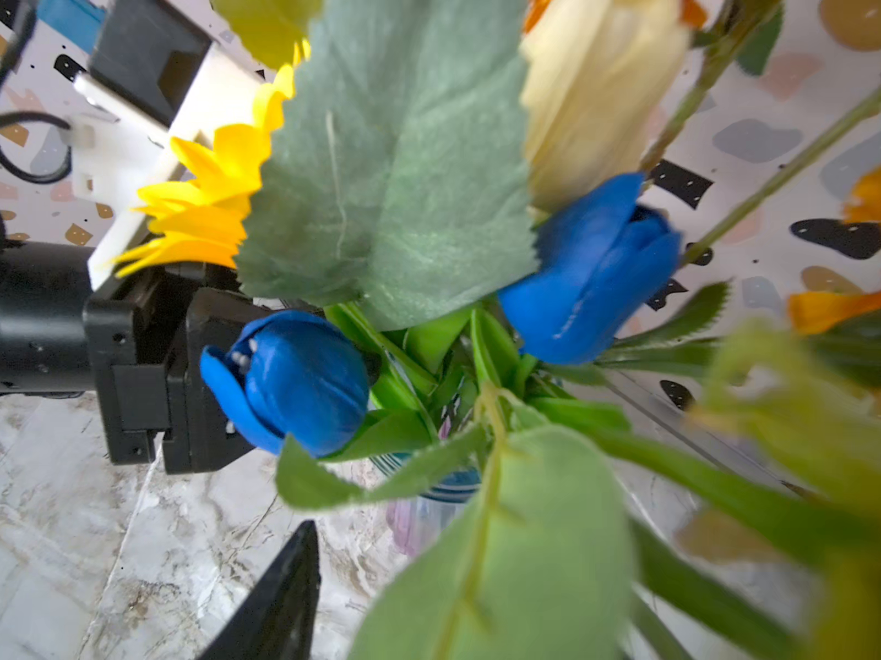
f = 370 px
Q: If a divider is placed between the yellow sunflower at [197, 209] and the small deep-blue rose at [609, 259], on which side of it in the image does the small deep-blue rose at [609, 259] end up, left or right?
A: Right
Q: If the gripper were lined up over the small deep-blue rose at [609, 259] but meant to reach the yellow sunflower at [197, 209], which way should it shift in the image, right or left?
A: Left
